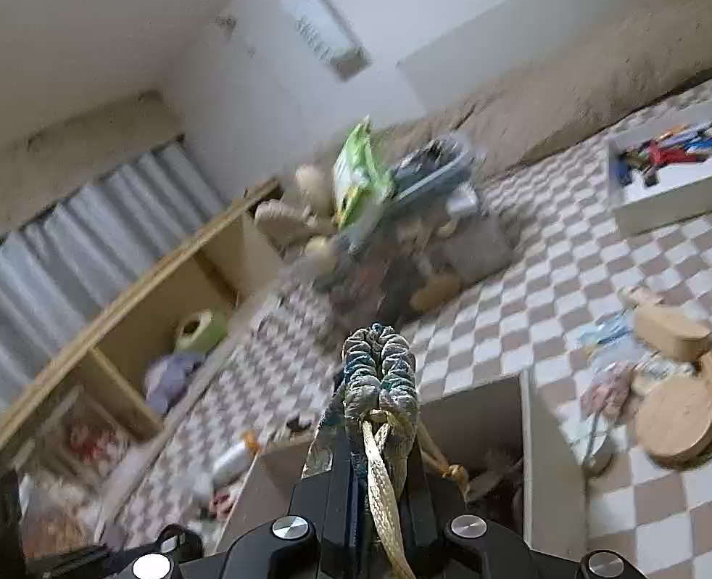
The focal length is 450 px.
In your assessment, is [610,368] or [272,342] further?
[272,342]

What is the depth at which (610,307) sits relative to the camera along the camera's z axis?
1.467 feet

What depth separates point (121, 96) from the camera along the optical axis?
1472 millimetres

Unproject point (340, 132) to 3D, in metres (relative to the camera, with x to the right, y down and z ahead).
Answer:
(-0.056, -0.533, 1.455)

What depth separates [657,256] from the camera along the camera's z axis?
1.507 ft

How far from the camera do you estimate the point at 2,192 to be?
101.7 cm

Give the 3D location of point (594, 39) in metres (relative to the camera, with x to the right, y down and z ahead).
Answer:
(0.596, -0.658, 0.900)

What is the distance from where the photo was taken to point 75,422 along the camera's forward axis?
836 millimetres

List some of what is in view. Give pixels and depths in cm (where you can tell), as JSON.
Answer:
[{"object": "gold cord", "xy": [394, 516]}, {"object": "round wooden box", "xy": [680, 426], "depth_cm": 24.6}]

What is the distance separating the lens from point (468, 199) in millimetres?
676

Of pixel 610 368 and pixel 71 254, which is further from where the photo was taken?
pixel 71 254

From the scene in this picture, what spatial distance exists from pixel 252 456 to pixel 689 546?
1.923 feet

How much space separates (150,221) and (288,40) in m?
0.791

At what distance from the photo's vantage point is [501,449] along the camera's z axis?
28.6 centimetres

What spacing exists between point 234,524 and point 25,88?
1332 mm

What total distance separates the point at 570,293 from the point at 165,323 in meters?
1.135

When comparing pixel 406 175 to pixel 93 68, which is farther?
pixel 93 68

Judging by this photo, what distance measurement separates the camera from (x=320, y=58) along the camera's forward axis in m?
1.386
